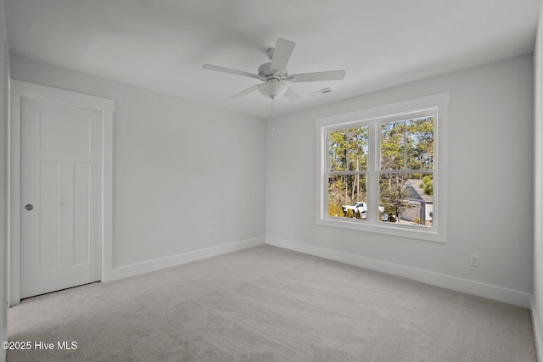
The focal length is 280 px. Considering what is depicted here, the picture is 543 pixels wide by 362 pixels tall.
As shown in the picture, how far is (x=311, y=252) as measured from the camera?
4.65m

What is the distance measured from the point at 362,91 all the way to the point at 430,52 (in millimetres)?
1180

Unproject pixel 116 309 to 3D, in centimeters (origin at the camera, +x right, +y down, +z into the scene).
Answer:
(-151, 125, 269)

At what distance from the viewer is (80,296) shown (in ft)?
9.79

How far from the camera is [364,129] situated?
13.6 feet

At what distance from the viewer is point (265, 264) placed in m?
4.08

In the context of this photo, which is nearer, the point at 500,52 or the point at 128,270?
the point at 500,52

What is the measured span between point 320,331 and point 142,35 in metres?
2.97

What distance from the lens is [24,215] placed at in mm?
2891

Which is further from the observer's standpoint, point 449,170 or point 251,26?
point 449,170

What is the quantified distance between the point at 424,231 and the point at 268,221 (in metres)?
2.79

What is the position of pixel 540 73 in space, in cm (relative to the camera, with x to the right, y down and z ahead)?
(199, -80, 204)

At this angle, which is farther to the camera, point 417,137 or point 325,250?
point 325,250

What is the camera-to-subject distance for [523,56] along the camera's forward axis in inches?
109

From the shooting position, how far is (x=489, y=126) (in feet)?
9.73

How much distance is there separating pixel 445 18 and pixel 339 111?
2.14 m

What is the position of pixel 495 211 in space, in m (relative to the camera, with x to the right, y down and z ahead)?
(2.38, 0.32, 2.92)

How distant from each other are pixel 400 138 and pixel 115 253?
4043mm

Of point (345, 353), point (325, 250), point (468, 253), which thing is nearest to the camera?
point (345, 353)

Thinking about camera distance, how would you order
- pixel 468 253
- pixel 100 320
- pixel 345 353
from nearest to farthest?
1. pixel 345 353
2. pixel 100 320
3. pixel 468 253

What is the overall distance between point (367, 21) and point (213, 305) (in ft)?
9.63

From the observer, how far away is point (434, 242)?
11.0ft

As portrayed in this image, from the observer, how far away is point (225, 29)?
234 centimetres
